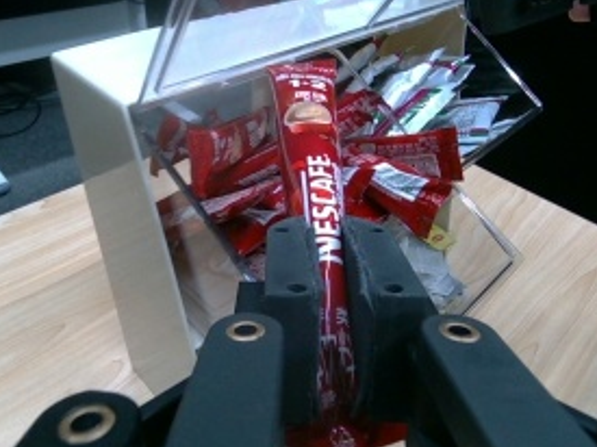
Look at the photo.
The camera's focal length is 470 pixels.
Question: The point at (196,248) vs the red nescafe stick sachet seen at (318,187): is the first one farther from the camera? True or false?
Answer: True.

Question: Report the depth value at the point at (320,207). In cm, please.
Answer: 10.6 centimetres.

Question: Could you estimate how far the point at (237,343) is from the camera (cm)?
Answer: 6.6 centimetres.

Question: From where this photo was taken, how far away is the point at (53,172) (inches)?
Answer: 62.1 inches.

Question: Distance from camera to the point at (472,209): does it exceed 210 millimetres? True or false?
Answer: True.

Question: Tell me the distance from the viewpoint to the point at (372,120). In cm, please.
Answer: 25.7 centimetres.

